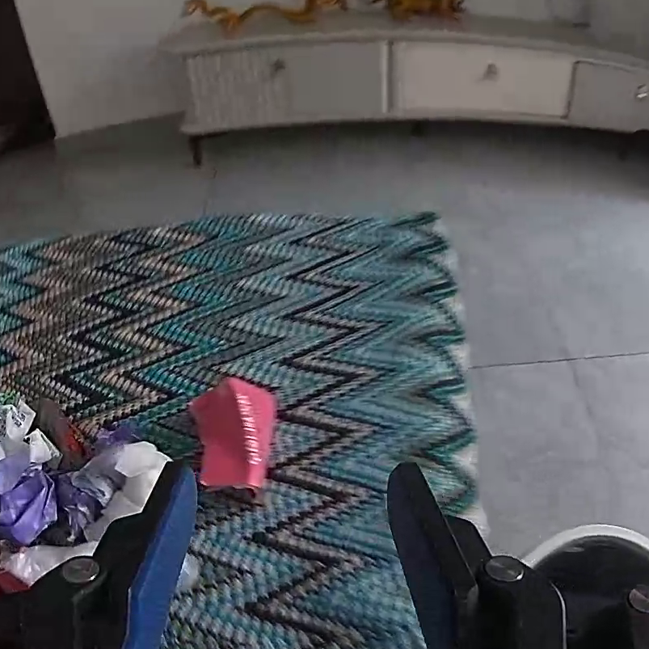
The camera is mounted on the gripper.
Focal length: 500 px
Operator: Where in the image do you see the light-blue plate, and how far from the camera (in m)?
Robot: I can't spot any light-blue plate.
Operator: Point to the white TV cabinet.
Robot: 428,78
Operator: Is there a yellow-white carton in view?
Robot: no
